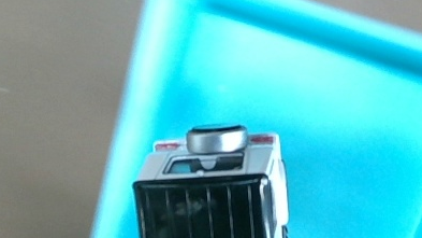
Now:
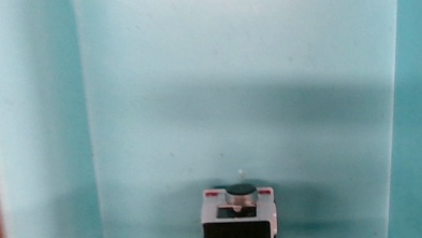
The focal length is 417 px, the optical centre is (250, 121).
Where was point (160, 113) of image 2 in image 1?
hidden
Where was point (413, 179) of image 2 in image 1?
out of view
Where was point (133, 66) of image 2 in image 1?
[224, 93]
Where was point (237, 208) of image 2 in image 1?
moved
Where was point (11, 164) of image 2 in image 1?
[120, 155]
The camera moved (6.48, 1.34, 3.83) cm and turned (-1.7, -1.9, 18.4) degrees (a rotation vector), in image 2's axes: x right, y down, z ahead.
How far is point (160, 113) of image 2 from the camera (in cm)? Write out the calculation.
In image 1: hidden, so can't triangulate
Depth ≈ 30.0 cm
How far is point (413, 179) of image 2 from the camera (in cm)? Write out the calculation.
In image 1: out of view, so can't triangulate
Depth ≈ 27.0 cm
